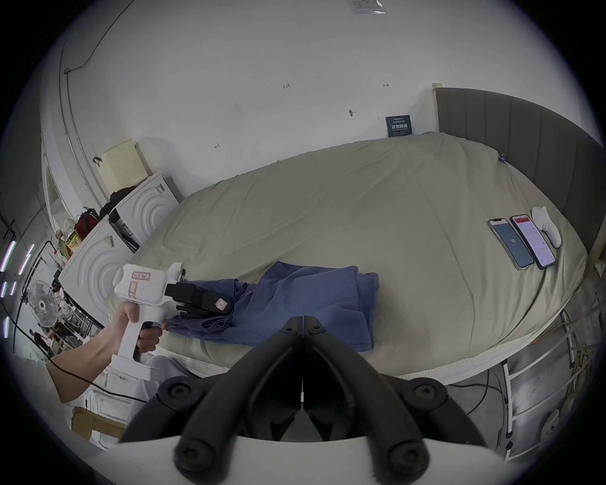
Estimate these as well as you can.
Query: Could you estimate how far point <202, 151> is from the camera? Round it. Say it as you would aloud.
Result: one hundred sixteen centimetres
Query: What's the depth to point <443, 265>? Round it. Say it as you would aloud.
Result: twenty-five centimetres
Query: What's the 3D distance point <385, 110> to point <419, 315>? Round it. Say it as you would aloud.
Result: one hundred twenty centimetres
